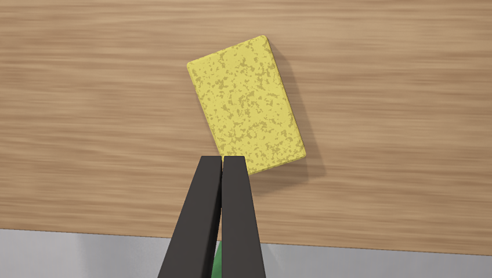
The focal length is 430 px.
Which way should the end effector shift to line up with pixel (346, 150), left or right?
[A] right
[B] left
[A] right
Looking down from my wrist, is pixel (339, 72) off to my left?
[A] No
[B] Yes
[A] No
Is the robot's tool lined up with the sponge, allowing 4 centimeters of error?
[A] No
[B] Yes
[A] No
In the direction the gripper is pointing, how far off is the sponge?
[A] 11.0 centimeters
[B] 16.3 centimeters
[B] 16.3 centimeters
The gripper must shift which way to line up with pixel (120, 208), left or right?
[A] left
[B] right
[A] left
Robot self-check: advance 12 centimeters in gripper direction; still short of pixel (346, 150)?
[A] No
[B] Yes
[B] Yes
